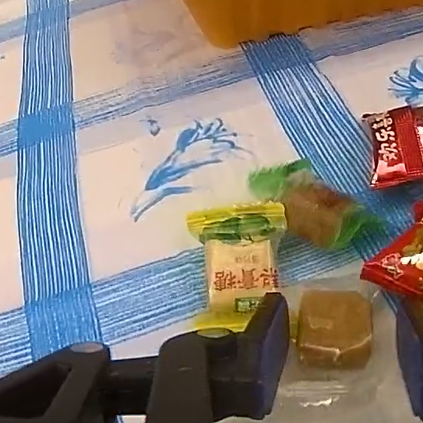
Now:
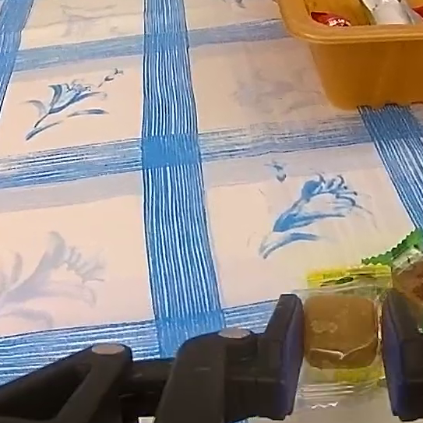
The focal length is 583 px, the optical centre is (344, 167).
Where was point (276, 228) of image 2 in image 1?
[149, 186]
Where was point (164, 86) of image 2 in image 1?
[43, 61]
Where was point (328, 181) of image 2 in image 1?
[205, 127]
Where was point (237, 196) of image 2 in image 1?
[110, 159]
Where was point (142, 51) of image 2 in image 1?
[24, 31]
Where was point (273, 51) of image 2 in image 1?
[153, 4]
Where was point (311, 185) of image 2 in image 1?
[187, 133]
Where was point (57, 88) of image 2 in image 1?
out of view
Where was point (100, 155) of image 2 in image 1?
out of view
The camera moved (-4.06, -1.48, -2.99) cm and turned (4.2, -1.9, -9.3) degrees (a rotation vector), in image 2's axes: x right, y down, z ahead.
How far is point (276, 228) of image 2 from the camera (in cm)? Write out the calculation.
Same point in image 1: (149, 186)
Lens distortion: too large to triangulate
Depth ≈ 24.7 cm
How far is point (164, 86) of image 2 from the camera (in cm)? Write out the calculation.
Same point in image 1: (43, 61)
Lens distortion: too large to triangulate
Depth ≈ 31.9 cm
